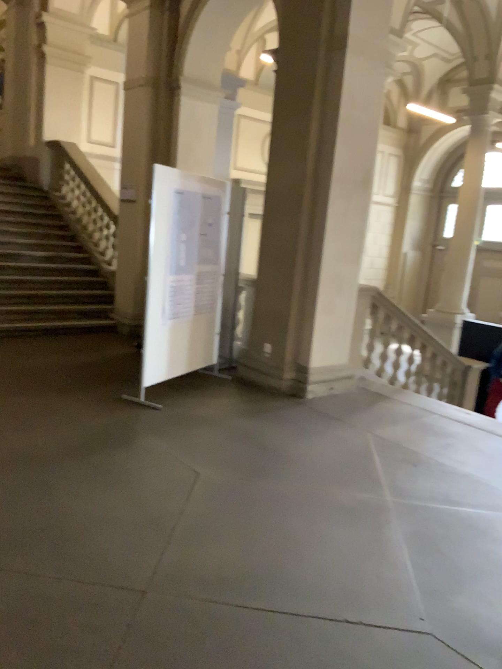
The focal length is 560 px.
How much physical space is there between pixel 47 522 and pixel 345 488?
1.71 meters

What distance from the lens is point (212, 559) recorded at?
256 cm

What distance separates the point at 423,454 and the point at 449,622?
186 cm

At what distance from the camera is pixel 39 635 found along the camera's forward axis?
2021mm

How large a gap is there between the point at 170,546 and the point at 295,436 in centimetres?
177

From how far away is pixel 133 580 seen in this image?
7.76ft

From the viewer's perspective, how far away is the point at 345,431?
14.6ft

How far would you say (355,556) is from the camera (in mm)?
2695

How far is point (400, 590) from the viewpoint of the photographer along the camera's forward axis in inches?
97.1

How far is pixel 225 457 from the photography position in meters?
3.74

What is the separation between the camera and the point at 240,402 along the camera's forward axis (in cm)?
499

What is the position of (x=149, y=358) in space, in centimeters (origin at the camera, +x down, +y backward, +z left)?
(21, -473, 87)

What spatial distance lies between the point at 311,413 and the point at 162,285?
5.48ft

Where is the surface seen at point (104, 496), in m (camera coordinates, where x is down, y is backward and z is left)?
(0.89, -3.04, 0.80)

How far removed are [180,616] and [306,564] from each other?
0.68 metres

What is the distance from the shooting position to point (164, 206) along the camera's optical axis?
178 inches

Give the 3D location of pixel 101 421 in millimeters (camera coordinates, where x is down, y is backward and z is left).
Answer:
(658, -4184, 1120)

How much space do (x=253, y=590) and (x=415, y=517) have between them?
1186 millimetres
